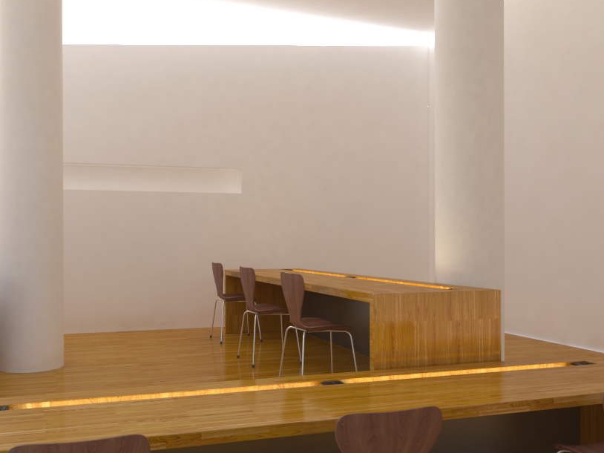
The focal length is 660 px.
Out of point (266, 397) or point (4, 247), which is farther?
point (4, 247)

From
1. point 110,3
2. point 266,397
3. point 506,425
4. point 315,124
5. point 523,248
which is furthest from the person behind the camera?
point 315,124

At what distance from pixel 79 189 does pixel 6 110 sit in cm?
216

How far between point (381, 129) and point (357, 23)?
117cm

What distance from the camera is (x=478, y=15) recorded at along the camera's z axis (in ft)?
13.4

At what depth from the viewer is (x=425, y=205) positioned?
7607 mm

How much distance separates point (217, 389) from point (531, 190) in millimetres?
4115

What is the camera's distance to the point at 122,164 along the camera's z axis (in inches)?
256

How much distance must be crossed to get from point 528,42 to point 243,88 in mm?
2794

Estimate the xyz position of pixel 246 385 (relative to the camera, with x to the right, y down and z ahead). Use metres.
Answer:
(-0.25, 0.71, 2.90)

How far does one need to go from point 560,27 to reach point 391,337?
3688mm

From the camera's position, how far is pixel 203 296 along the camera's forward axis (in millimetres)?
6684

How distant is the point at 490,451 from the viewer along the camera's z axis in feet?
11.3

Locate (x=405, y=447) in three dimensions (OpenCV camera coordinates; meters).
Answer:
(0.34, 0.73, 2.15)

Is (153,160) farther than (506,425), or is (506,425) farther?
(153,160)

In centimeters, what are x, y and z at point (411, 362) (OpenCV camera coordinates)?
(56, 70, 337)

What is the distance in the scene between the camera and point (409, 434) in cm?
215

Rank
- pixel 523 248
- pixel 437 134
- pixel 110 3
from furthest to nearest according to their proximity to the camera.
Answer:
pixel 110 3
pixel 523 248
pixel 437 134

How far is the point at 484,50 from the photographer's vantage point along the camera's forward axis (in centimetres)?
407

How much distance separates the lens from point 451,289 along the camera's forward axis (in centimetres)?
366

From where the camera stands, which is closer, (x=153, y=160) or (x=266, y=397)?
(x=266, y=397)

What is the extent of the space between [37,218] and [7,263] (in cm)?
36

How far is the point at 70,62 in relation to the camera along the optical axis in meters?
6.29
